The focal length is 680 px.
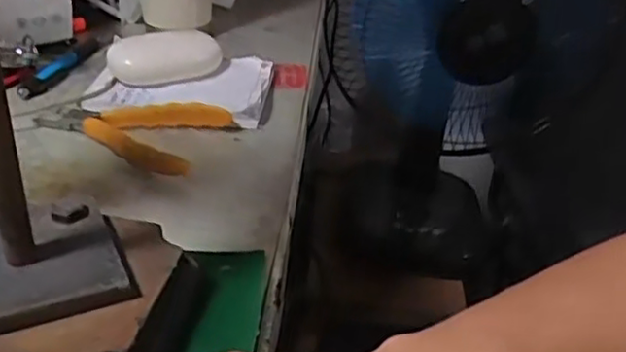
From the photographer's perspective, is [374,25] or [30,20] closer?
[30,20]

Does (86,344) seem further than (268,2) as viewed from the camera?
No

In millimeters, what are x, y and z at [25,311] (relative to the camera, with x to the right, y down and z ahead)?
(-124, 59, 295)

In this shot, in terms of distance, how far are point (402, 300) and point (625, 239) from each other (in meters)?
0.532

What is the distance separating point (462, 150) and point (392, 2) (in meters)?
0.210

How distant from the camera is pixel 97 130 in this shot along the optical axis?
49.9 cm

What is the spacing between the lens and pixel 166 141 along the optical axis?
0.507 metres

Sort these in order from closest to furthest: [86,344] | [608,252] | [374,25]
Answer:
[86,344] < [608,252] < [374,25]

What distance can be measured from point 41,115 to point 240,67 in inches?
6.77

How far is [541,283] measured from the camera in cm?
36.0

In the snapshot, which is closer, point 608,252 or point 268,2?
point 608,252

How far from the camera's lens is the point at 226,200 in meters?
0.450

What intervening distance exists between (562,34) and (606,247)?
0.403 metres

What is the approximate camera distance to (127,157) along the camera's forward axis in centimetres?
47.6

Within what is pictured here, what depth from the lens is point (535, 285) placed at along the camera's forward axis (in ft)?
1.177

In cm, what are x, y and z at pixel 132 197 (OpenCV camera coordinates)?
(-11.8, 1.4, 44.7)

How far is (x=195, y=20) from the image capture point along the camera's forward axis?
0.682m

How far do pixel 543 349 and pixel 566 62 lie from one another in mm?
530

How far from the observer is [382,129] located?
847mm

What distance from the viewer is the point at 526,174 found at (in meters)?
0.931

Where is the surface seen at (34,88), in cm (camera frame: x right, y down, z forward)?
(-22.8, -7.2, 55.7)

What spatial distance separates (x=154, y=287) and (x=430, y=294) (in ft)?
2.059

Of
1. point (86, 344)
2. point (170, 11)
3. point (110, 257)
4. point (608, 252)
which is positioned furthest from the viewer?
point (170, 11)
